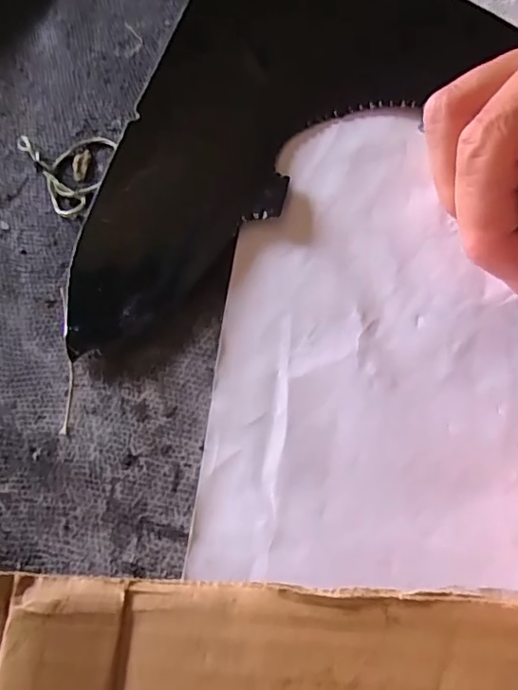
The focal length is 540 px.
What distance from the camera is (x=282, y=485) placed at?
15.5cm

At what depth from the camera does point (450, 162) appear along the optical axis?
16.3cm

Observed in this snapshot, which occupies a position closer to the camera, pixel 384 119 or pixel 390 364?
pixel 390 364

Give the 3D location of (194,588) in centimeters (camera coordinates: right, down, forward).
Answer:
(-1.7, 6.4, 14.3)

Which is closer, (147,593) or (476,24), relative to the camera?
(147,593)

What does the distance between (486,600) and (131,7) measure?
0.254m

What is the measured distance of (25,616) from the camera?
136 mm

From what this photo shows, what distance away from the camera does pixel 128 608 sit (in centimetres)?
13.9

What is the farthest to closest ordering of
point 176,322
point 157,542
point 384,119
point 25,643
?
point 384,119, point 176,322, point 157,542, point 25,643

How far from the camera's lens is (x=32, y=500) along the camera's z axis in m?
0.162

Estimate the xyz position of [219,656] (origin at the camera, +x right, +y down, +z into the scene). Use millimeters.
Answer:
(-10, 76, 133)

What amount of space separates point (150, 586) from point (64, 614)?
2.2 centimetres

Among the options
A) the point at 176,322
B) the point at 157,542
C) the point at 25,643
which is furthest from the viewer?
the point at 176,322

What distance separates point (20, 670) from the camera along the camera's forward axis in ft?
0.431

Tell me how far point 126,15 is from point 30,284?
127 mm

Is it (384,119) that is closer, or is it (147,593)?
(147,593)

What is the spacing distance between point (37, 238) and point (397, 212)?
0.127m

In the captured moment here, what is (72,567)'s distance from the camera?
15.5 centimetres

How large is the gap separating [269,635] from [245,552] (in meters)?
0.022

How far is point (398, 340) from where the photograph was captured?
0.170 metres

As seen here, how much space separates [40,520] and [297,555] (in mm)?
76

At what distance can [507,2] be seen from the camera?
214 millimetres

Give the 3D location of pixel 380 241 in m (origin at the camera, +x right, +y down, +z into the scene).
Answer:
(0.041, -0.035, 0.181)
